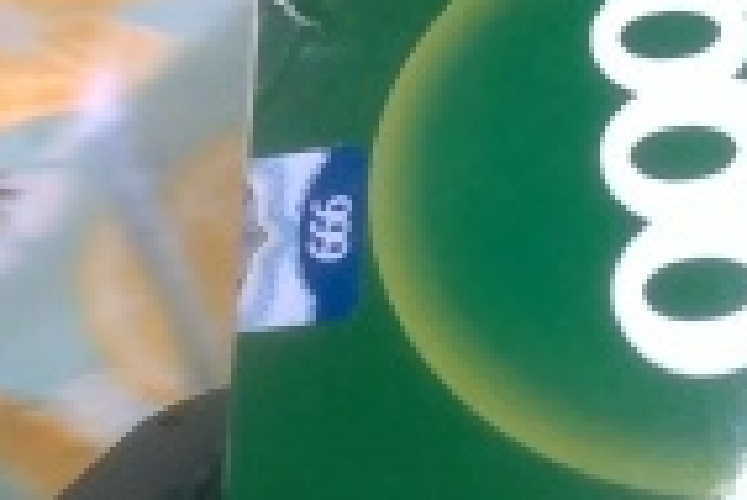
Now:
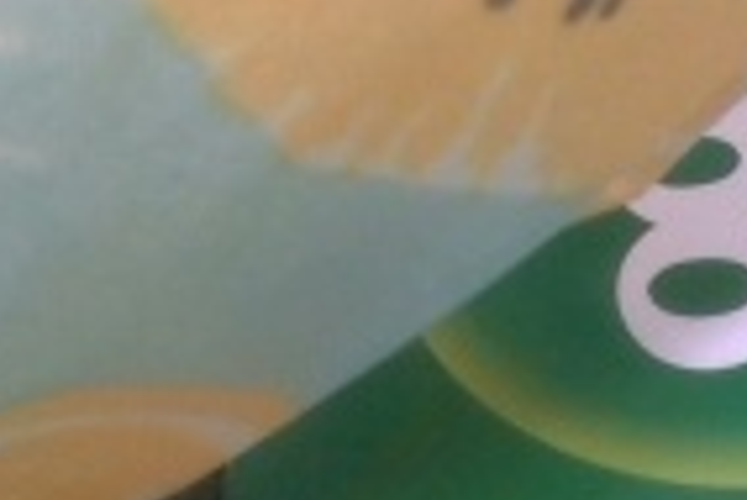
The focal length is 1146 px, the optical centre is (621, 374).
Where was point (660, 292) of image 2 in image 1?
moved
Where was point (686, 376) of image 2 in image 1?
moved
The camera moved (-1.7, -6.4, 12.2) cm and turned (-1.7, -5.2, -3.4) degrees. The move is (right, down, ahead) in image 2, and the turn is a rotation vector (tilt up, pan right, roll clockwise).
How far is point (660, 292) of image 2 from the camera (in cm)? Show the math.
Same point in image 1: it moved, so can't triangulate
Depth by eye ≈ 7.3 cm
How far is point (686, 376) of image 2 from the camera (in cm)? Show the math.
Same point in image 1: it moved, so can't triangulate
Depth by eye ≈ 7.0 cm
